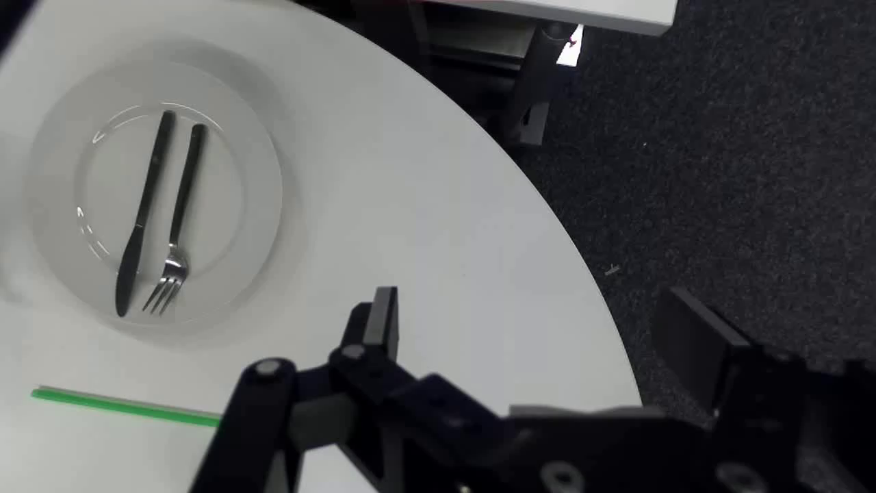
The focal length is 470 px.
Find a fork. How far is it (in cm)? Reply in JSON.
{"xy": [174, 272], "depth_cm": 46.1}
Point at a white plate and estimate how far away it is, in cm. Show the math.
Pixel: (96, 137)
Edges: (137, 62), (171, 323)
Span in the image = sqrt((171 - 137)**2 + (323 - 62)**2) = 263 px
Actual span ~ 25.3 cm
Distance from the camera = focal length * actual span / span in the image = 470 * 25.3 / 263 = 45.2 cm
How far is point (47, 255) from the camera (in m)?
0.463
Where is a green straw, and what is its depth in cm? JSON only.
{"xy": [135, 408], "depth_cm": 48.6}
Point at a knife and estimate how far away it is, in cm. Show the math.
Pixel: (126, 278)
Edges: (117, 313), (167, 111)
Span in the image = sqrt((167 - 117)**2 + (313 - 111)**2) = 208 px
Actual span ~ 20.3 cm
Distance from the camera = focal length * actual span / span in the image = 470 * 20.3 / 208 = 45.9 cm
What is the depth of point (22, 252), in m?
0.484
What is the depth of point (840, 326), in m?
1.134
